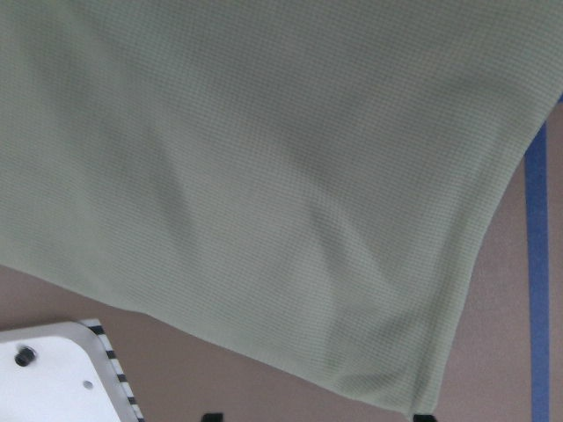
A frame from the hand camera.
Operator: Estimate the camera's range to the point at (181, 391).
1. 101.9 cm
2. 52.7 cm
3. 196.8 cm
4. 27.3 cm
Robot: 4
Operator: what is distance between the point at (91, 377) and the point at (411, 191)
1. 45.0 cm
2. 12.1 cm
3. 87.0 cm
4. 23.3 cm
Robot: 4
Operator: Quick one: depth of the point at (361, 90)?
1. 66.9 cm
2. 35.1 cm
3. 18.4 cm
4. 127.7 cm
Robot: 3
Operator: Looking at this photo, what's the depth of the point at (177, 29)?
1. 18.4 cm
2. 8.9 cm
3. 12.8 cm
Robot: 1
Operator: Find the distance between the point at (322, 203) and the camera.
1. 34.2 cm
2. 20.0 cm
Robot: 2
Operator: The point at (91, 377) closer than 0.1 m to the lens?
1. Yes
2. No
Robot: 2
